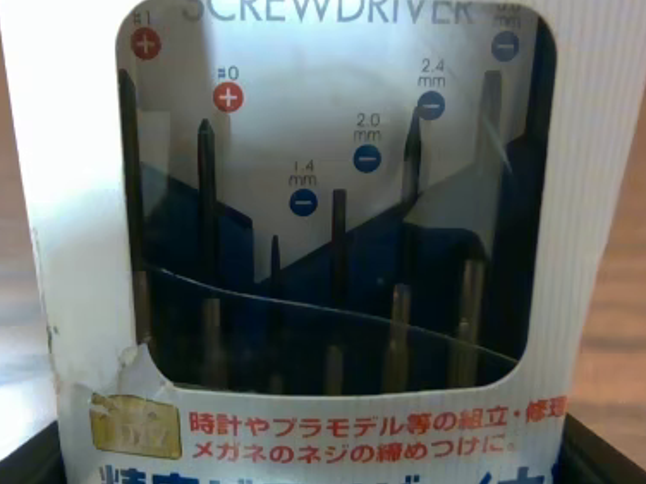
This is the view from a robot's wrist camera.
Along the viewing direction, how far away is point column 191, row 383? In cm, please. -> 6.9 centimeters
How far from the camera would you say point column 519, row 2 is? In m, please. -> 0.060 meters
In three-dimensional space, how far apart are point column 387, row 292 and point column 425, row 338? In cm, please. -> 0.8 centimeters
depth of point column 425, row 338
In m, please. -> 0.074 meters
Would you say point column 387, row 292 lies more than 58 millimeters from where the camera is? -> Yes
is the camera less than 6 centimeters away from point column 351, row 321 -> No
